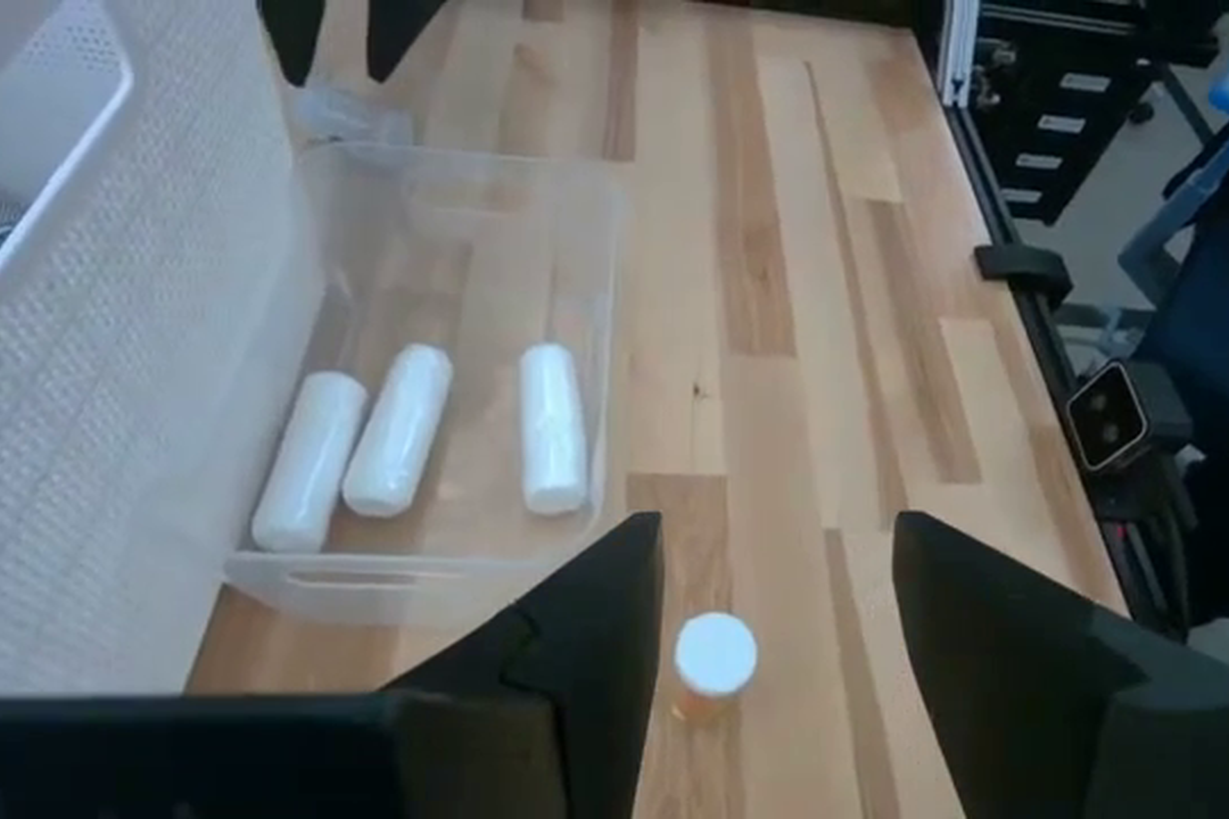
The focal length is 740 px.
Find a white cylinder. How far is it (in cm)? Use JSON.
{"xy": [390, 456], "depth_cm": 30.1}
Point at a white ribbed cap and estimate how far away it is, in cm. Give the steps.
Pixel: (713, 640)
Edge pixels: (716, 613), (716, 695)
Size in the image = 695 - 613 = 82 px
Physical size: about 2.6 cm
Depth = focal length * physical size / size in the image = 740 * 2.6 / 82 = 23.5 cm
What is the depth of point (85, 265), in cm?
18.9
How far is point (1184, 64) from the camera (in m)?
0.70
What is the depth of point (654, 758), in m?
0.28
